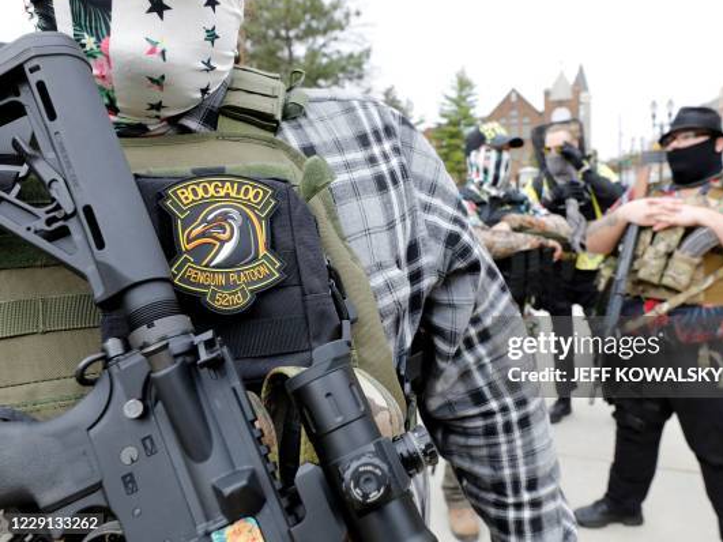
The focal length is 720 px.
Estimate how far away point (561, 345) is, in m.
3.819
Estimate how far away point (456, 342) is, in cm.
136.9
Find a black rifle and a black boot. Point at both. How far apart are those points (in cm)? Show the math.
Black rifle: at (620, 281), depth ≈ 277.3 cm
Black boot: at (606, 515), depth ≈ 287.8 cm
Difference across the image ≈ 94.4 cm
Depth difference = 287.8 - 277.3 = 10.5 cm
Total distance = sqrt(difference across the image^2 + depth difference^2) = sqrt(94.4^2 + 10.5^2) = 95.0 cm
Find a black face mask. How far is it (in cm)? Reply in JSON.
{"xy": [695, 164], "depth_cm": 269.6}
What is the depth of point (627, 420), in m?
2.768
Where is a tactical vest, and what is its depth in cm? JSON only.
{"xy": [693, 266], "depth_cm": 253.9}
